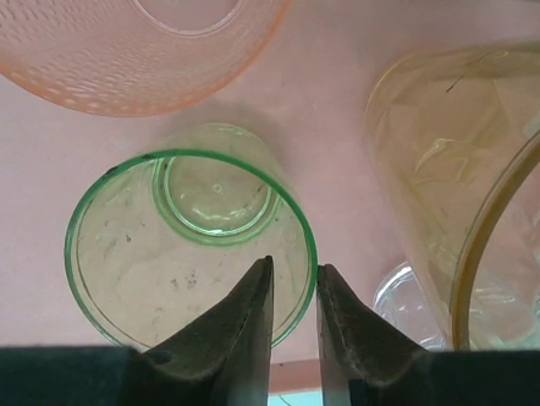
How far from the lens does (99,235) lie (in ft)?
0.534

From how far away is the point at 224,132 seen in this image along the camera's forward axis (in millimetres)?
206

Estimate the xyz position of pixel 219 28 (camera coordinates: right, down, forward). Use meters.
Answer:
(-0.020, -0.069, 0.192)

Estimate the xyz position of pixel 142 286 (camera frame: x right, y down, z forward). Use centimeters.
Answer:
(-4.5, 3.0, 17.4)

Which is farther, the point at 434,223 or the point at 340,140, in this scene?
the point at 340,140

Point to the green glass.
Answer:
(188, 250)

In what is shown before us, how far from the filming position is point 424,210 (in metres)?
0.098

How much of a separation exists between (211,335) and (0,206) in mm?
172

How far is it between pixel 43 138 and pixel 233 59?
8.7cm

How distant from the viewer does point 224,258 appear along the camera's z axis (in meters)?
0.209

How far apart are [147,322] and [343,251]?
0.101 meters

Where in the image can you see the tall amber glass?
[494, 164]

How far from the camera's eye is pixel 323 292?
11.7cm

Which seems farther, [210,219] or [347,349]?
[210,219]

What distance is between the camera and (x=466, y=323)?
3.08 inches

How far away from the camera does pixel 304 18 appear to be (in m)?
0.191

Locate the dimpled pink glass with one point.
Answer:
(127, 5)

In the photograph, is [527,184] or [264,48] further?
[527,184]

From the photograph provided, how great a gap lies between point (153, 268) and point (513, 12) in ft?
0.575

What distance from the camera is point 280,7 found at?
7.45 inches
